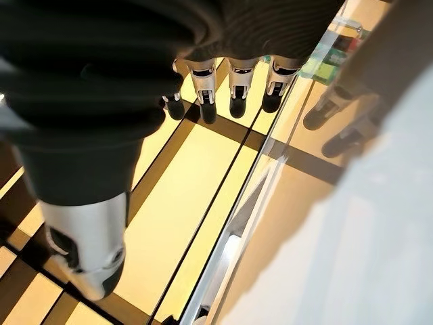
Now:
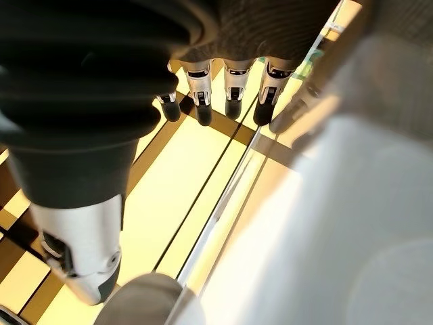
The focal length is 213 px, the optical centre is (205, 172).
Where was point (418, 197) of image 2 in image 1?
out of view
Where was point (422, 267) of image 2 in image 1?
out of view
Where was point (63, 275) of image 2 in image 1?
on the gripper
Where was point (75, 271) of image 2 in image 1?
on the gripper
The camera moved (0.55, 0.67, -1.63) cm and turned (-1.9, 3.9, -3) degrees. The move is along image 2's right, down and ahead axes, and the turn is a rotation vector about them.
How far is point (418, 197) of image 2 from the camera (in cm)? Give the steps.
Same point in image 1: out of view, so can't triangulate
Depth ≈ 13.7 cm
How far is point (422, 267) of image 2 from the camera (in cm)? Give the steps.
Same point in image 1: out of view, so can't triangulate
Depth ≈ 13.8 cm
